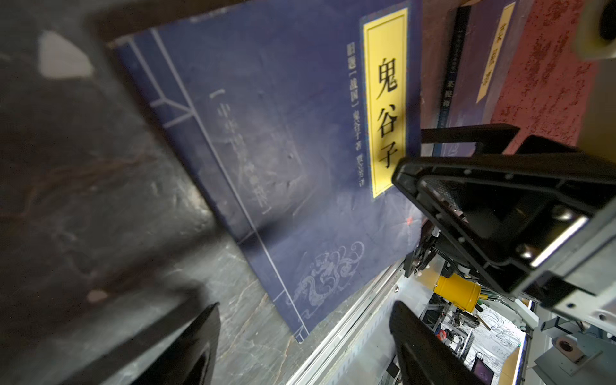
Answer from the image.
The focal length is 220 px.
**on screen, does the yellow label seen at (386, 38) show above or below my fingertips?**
above

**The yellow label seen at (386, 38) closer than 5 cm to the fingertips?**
no

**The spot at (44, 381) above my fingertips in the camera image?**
no

